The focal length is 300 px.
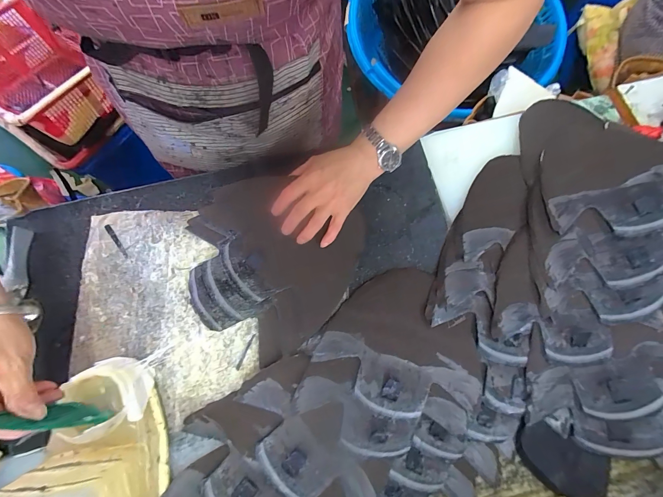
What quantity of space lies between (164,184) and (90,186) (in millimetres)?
1225

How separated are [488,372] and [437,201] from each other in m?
0.24

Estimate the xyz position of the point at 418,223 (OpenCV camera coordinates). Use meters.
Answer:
(0.124, -0.035, 0.434)

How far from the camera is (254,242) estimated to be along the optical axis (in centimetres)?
39.0

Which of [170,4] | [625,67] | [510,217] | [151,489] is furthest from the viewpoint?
[625,67]

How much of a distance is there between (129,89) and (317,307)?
34.5 cm

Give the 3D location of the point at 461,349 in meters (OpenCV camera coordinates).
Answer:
(0.163, 0.126, 0.380)

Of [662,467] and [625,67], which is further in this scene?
[625,67]

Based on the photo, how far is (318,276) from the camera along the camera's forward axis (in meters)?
0.40

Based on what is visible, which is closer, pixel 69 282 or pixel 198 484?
pixel 198 484

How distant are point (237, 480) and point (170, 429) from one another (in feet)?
0.32

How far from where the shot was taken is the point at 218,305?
0.38 meters

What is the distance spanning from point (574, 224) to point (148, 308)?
22.65 inches

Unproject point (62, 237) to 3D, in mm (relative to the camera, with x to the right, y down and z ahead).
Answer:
(-370, -16, 419)

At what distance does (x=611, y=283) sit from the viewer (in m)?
0.39

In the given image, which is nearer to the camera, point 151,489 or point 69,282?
point 151,489

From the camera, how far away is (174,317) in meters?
0.39

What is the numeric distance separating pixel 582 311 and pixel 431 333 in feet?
0.66

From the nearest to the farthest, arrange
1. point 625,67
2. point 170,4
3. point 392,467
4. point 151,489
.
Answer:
point 170,4
point 151,489
point 392,467
point 625,67

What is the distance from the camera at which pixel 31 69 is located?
85.4 centimetres

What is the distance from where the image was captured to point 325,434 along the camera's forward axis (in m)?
0.35

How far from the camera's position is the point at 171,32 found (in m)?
0.24

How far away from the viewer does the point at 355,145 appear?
37.0 centimetres
